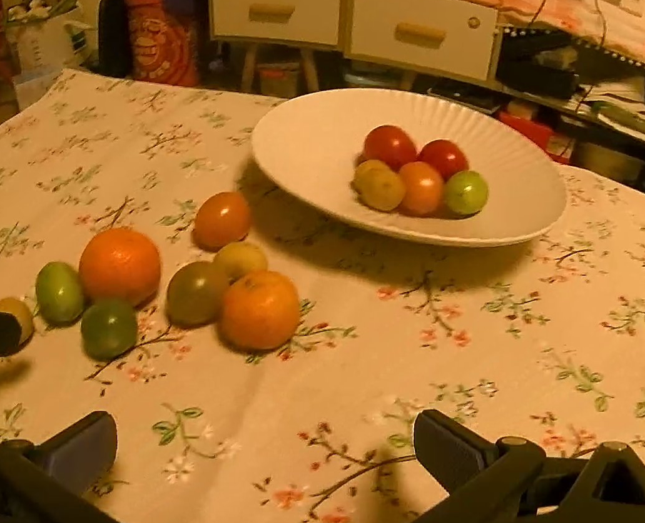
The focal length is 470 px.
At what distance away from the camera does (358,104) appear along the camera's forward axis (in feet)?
1.175

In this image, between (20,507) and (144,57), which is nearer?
(20,507)

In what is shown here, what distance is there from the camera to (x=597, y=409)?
18.6cm

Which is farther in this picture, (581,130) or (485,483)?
(581,130)

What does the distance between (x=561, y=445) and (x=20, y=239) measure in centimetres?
32.5

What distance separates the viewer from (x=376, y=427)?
17.7 centimetres

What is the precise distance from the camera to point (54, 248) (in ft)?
0.825

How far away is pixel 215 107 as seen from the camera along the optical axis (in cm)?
41.5

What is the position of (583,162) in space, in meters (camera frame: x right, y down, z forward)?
(0.718, -0.282, 1.113)

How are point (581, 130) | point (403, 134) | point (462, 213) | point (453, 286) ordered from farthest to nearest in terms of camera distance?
point (581, 130) > point (403, 134) > point (462, 213) > point (453, 286)

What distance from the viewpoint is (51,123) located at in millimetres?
399

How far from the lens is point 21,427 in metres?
0.160

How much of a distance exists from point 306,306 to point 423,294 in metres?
0.063

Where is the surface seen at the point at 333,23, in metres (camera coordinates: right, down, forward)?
(0.044, -0.614, 1.089)

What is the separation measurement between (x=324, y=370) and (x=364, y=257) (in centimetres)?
8.1

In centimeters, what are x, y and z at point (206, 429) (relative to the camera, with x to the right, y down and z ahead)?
(-4.5, 6.7, 17.2)

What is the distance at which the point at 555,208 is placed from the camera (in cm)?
25.6

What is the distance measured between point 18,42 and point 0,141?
1328mm

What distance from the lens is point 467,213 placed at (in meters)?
0.275

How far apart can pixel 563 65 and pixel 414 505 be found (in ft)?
3.712

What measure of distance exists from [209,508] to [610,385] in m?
0.197

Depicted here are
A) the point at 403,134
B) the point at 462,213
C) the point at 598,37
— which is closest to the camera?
the point at 462,213

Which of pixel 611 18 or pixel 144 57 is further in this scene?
pixel 144 57
